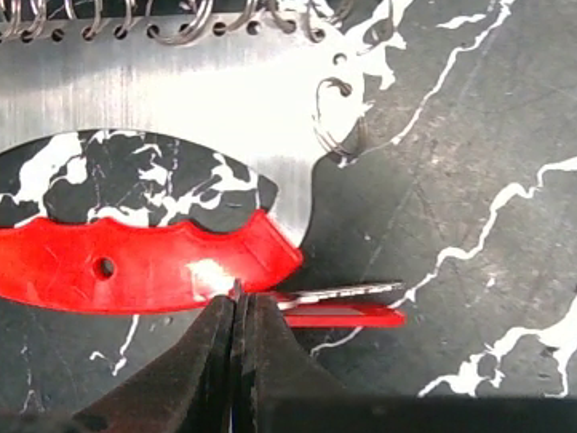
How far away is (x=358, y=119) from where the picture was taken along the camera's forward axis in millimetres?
181

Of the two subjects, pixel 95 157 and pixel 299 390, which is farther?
pixel 95 157

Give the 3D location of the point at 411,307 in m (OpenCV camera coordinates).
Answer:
(0.035, 0.026, 0.181)

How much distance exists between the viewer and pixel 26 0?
0.625 ft

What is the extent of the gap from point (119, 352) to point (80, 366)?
0.014 meters

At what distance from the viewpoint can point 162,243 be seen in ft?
0.610

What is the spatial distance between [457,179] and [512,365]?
0.055 metres

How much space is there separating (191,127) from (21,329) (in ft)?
0.279

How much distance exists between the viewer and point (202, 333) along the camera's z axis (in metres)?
0.113

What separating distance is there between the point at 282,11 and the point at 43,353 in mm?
128

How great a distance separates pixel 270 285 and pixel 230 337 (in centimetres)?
5.5

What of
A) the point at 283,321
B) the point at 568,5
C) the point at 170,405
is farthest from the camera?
the point at 568,5

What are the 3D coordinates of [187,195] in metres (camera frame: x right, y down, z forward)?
(-0.030, -0.006, 0.189)

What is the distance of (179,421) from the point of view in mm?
73

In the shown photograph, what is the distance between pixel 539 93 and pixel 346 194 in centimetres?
6.0

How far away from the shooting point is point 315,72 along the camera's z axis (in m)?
0.180

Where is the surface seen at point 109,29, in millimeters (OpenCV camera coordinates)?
(-54, -56, 187)

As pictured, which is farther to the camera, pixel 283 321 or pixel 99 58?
pixel 99 58

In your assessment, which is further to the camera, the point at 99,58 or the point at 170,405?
the point at 99,58

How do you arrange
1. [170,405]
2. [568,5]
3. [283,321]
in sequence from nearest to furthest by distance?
1. [170,405]
2. [283,321]
3. [568,5]

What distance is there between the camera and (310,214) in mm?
184

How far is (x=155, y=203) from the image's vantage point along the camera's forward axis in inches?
7.47

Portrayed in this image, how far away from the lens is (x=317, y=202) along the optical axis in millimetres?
184
